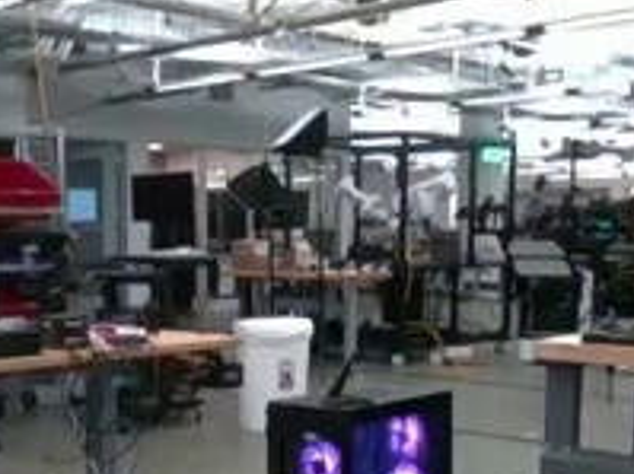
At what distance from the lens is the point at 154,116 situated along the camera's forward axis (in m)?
5.492

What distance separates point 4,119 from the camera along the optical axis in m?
5.276

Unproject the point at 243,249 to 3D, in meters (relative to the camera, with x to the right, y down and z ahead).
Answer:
(-0.362, 0.065, 4.948)

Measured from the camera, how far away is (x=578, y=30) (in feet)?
18.523

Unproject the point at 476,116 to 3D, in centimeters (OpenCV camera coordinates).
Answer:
(79.8, -61.5, 571.6)

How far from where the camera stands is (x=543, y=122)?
18.651 ft

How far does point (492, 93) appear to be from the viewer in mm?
5718

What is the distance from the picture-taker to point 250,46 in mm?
5560

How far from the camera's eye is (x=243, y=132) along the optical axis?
18.594 ft

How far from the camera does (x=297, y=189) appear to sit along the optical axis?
5191 mm

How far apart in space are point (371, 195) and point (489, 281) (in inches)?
27.98

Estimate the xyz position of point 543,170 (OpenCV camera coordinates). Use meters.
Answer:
(1.106, -0.318, 5.539)

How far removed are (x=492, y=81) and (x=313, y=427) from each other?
12.491 feet

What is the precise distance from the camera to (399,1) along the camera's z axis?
18.128 ft
